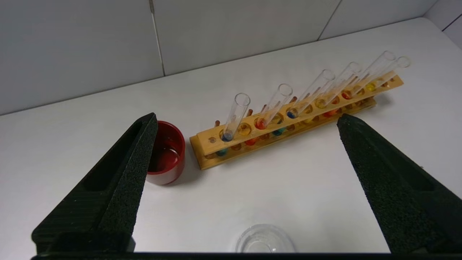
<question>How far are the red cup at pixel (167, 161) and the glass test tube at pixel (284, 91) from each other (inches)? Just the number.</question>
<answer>9.4</answer>
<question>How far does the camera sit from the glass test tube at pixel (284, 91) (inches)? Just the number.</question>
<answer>11.2</answer>
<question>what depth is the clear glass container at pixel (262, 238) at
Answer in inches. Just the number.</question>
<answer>14.7</answer>
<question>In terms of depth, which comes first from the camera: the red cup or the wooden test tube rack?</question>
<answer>wooden test tube rack</answer>
